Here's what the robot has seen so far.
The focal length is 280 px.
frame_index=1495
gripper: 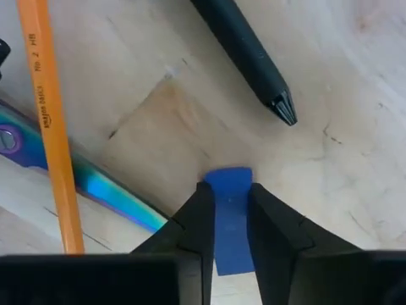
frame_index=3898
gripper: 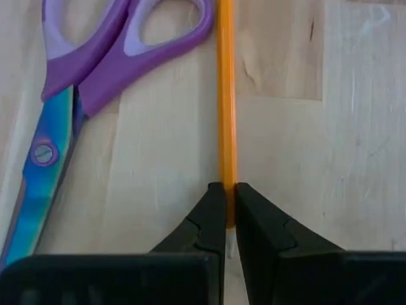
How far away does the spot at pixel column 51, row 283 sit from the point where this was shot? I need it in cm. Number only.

3.6

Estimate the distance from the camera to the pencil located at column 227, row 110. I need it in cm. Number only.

9.6

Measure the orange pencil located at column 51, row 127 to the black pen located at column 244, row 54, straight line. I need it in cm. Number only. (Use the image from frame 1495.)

6.0

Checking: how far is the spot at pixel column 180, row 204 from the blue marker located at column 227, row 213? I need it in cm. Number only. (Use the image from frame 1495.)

1.8

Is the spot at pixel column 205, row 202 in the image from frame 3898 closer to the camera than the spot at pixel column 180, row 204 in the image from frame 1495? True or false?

true

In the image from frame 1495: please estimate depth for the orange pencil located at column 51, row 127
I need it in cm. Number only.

8.1

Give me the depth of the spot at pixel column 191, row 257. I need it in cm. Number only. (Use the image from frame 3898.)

3.5

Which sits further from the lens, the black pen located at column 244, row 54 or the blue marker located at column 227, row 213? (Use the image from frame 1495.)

blue marker

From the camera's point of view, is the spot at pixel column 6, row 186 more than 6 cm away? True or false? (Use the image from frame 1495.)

true

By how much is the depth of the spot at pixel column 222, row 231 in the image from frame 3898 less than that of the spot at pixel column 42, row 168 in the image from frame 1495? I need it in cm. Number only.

3.0

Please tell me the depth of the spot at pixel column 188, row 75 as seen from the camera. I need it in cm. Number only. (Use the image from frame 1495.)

8.5

